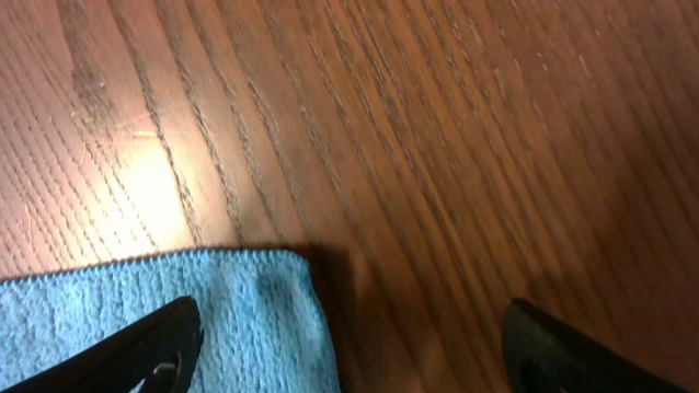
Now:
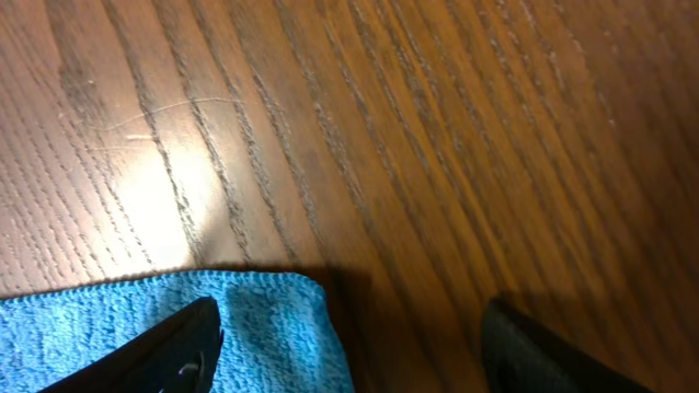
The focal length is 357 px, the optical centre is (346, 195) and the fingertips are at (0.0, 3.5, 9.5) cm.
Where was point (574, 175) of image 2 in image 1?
[515, 170]
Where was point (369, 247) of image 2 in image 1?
[347, 229]
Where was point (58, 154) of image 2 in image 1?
[70, 149]
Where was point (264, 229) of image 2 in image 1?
[256, 214]
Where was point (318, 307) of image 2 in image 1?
[303, 278]
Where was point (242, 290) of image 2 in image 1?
[238, 266]
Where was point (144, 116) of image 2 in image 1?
[149, 116]
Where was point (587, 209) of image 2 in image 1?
[524, 196]
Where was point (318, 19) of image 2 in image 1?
[304, 35]
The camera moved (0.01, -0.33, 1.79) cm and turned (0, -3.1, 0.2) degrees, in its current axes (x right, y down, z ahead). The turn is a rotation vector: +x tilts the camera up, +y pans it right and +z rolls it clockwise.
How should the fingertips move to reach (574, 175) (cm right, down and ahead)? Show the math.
Match in image 1: (515, 170)
Lens distortion: small
With the camera's turn undone = (515, 170) rotated by (0, 3.1, -0.2) degrees = (539, 169)
Disparity in x = 539 - 574 = -35 px
Pixels from centre = 539 - 346 = 193 px
Depth = (focal length * move right - pixels from centre * move ahead) / disparity = (357 * 0.01 - 193 * 1.79) / (-35) = (3.57 - 345.47) / (-35) = -341.9 / (-35) = 9.8 cm
Right of the camera = (x - centre x) * depth / focal length = (574 - 346) * 9.8 / 357 = 6.3 cm
Down from the camera = (y - centre y) * depth / focal length = (175 - 195) * 9.8 / 357 = -0.5 cm
From the fingertips = (right, down, depth) - fingertips = (6.3, -0.5, 9.8) - (0.0, 3.5, 9.5) = (6.3, -4.0, 0.3) cm
Between the fingers? no
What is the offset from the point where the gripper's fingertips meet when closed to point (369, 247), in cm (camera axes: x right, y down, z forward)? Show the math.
Match in image 1: (347, 229)
Lens distortion: small
With the camera's turn undone = (347, 229) rotated by (0, 3.1, -0.2) degrees = (366, 229)
Disparity in y = 229 - 247 = -18 px
Pixels from centre = 229 - 195 = 34 px
Depth = (focal length * move down - pixels from centre * move ahead) / disparity = (357 * (-0.33) - 34 * 1.79) / (-18) = (-117.81 - 60.86) / (-18) = -178.67 / (-18) = 9.9 cm
Right of the camera = (x - centre x) * depth / focal length = (369 - 346) * 9.9 / 357 = 0.6 cm
Down from the camera = (y - centre y) * depth / focal length = (247 - 195) * 9.9 / 357 = 1.4 cm
From the fingertips = (right, down, depth) - fingertips = (0.6, 1.4, 9.9) - (0.0, 3.5, 9.5) = (0.6, -2.1, 0.4) cm
Between the fingers? maybe
